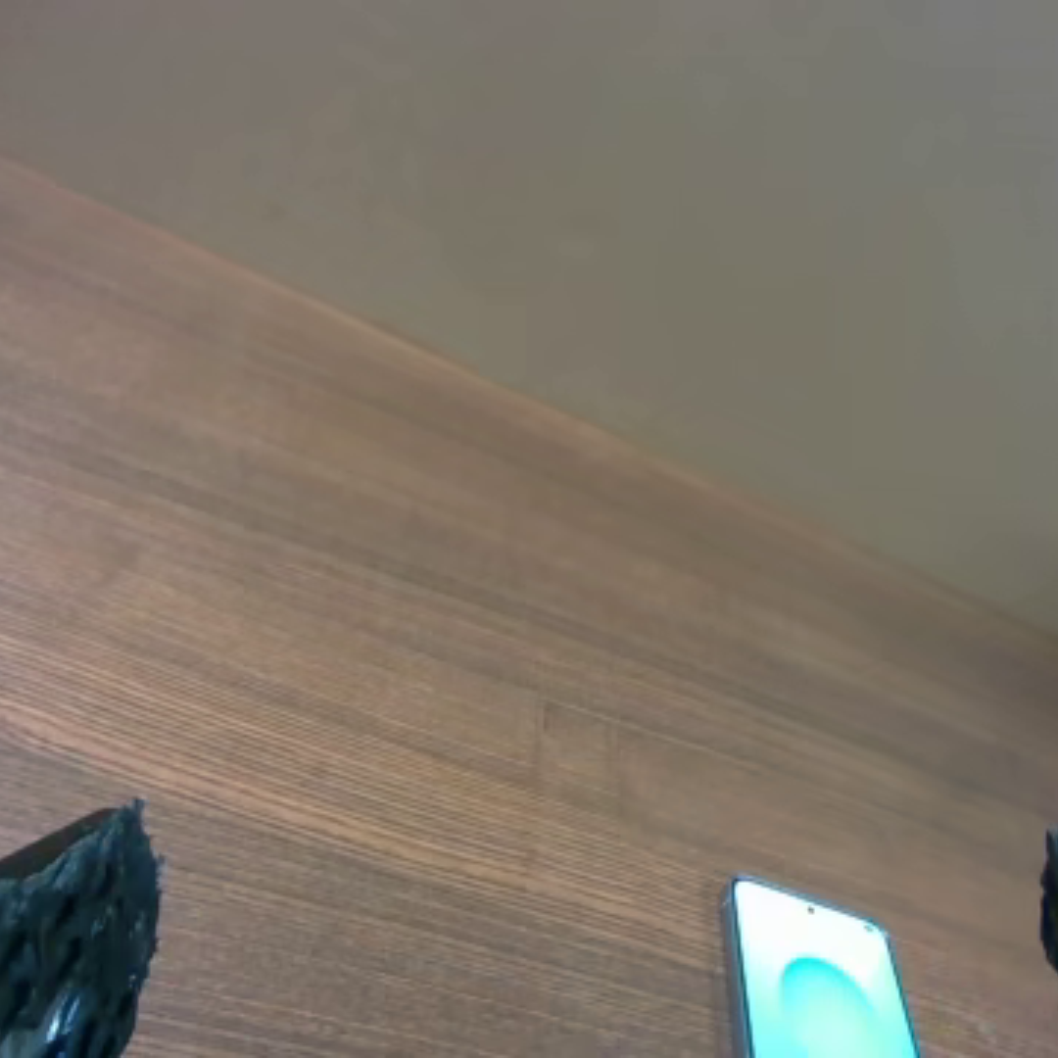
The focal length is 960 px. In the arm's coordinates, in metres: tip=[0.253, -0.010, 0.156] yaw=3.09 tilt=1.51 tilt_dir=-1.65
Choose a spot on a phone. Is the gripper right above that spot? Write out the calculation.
Phone: pixel (818, 1003)
Spot straight below the gripper: below the picture
Gap right in the picture ≈ 0.157 m
Gap up in the picture ≈ 0.132 m
Picture right, in the arm's axes = (cos(yaw), sin(yaw)) = (cos(3.09), sin(3.09)) = (-0.999, 0.052)
Picture up, in the arm's axes = (-sin(yaw), cos(yaw)) = (-0.052, -0.999)
Move = gap right × picture right + gap up × picture up = 0.157 × (-0.999, 0.052) + 0.132 × (-0.052, -0.999) = (-0.164, -0.124) m
Target = tip + move = (0.253, -0.010) + (-0.164, -0.124) = (0.089, -0.134) m
Length of the move = √((-0.164)² + (-0.124)²) = 0.206 m
Lined up (within 0.02 m)? 0.206 ≥ 0.02, so no
